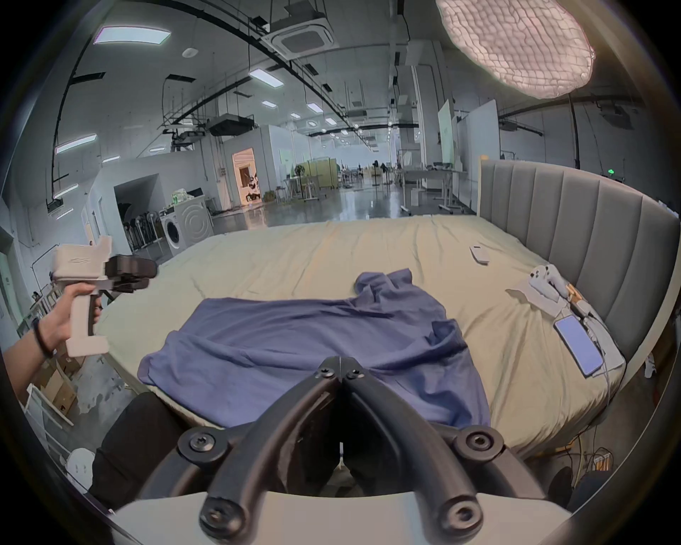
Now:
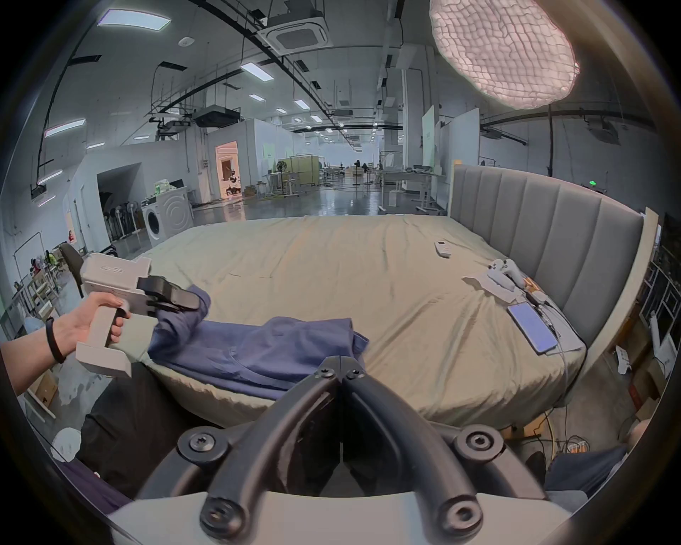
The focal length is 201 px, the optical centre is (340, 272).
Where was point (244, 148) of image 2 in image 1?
[261, 154]
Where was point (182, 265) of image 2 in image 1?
[198, 280]
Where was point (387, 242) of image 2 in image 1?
[419, 249]
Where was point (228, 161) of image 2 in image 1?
[245, 168]
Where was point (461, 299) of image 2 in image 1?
[507, 317]
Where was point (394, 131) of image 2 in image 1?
[410, 129]
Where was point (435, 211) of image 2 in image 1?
[459, 209]
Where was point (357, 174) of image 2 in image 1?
[375, 174]
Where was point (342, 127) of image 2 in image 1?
[357, 128]
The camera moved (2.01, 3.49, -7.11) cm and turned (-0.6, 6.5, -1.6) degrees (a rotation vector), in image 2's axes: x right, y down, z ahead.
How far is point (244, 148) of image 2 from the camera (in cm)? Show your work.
Match in image 1: (261, 154)
Lens distortion: too large to triangulate
Depth ≈ 581.3 cm
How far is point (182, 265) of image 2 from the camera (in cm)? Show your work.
Match in image 1: (198, 280)
Lens distortion: too large to triangulate
Depth ≈ 67.6 cm
